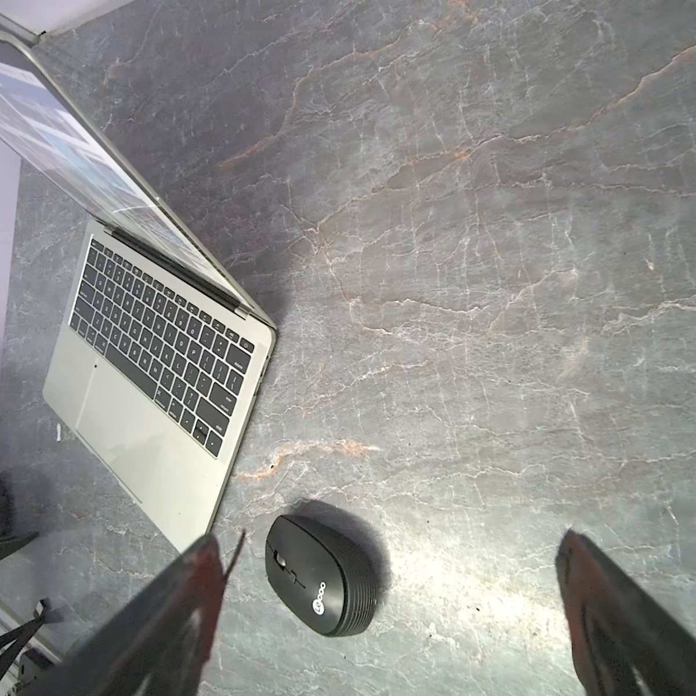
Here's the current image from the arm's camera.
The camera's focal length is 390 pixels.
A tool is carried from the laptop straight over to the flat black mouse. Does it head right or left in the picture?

Right.

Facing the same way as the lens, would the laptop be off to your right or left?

Left.

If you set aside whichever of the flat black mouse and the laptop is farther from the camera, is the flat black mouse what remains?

Yes.

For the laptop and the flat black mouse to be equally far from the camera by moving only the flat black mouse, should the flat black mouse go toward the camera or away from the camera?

Away from the camera.

